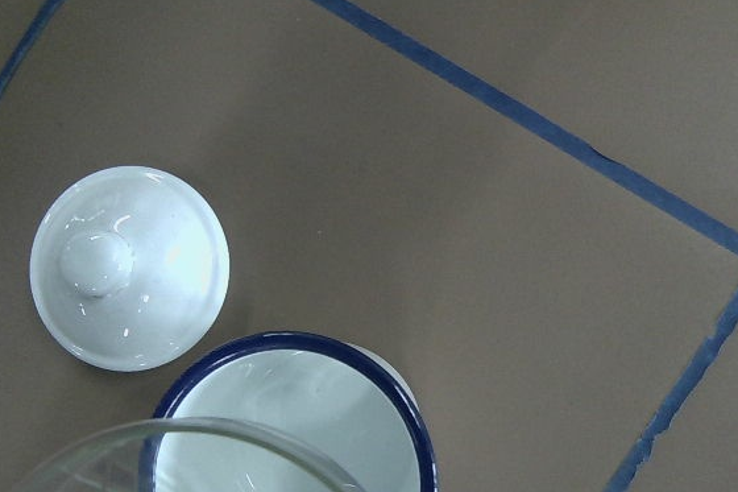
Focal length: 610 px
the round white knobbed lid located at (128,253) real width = 108 mm
